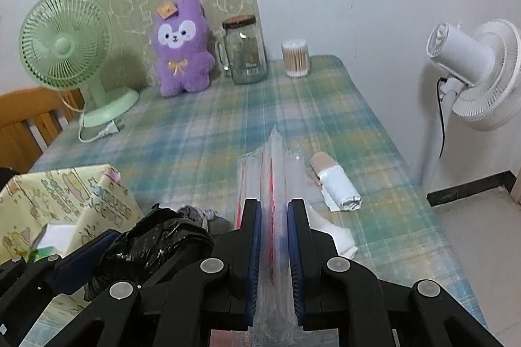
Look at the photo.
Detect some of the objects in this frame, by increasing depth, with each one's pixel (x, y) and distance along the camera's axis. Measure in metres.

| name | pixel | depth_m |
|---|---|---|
| black plastic bag | [165, 242] | 0.129 |
| white tissue roll | [334, 179] | 0.321 |
| cotton swab container | [295, 52] | 0.583 |
| glass mason jar | [240, 50] | 0.584 |

